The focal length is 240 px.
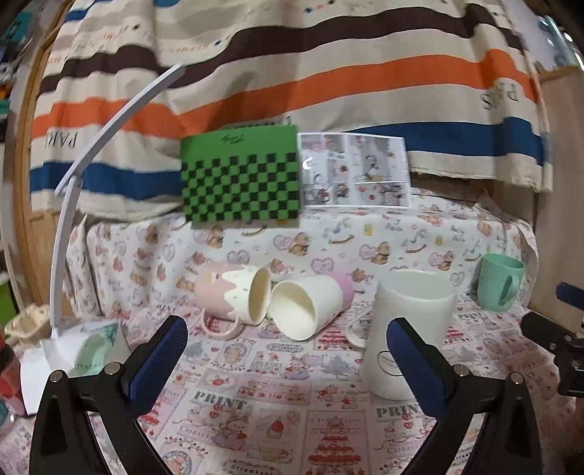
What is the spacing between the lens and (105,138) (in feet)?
0.666

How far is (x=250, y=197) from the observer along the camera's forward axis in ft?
1.068

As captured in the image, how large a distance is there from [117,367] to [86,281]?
1.682 feet

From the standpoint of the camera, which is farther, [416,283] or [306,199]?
[306,199]

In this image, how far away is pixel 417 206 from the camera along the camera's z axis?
0.435m

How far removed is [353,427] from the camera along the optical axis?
14.9 centimetres

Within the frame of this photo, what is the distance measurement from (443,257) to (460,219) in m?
0.074

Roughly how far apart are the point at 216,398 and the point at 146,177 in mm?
385

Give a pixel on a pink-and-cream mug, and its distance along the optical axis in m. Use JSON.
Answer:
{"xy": [233, 297], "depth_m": 0.287}

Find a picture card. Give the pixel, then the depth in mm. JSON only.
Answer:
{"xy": [356, 169], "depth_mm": 438}

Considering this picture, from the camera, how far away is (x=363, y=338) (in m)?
0.281

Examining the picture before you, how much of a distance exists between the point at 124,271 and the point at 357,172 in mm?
510

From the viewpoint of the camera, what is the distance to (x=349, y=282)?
334 millimetres

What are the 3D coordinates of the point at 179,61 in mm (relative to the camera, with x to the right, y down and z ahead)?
(-225, -366, 346)

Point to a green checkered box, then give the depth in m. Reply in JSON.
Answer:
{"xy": [242, 181], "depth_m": 0.319}

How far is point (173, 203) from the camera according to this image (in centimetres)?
40.9

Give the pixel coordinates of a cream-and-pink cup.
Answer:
(308, 308)

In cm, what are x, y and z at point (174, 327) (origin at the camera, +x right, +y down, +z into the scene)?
(-5.2, 3.9, 9.0)

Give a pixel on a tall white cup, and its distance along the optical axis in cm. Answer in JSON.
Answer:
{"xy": [415, 305], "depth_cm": 15.8}

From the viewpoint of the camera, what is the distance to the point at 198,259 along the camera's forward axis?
370mm

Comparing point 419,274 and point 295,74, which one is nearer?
point 419,274

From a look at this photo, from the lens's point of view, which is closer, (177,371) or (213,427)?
(213,427)
